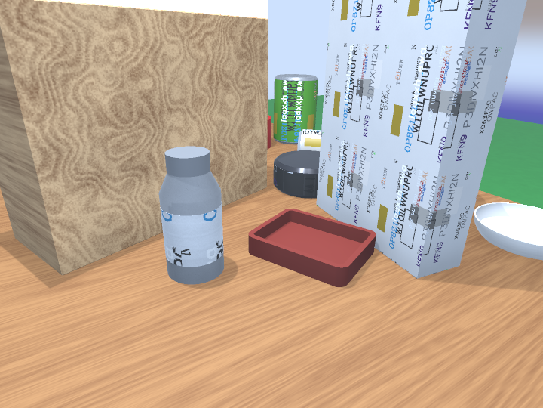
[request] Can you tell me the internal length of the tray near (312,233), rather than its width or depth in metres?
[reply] 0.081 metres
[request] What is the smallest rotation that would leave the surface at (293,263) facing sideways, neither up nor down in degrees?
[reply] 0 degrees
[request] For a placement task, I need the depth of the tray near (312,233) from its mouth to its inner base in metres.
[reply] 0.012 metres
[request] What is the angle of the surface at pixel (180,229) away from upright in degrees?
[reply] 0 degrees
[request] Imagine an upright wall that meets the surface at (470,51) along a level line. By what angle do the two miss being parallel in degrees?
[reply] 0 degrees
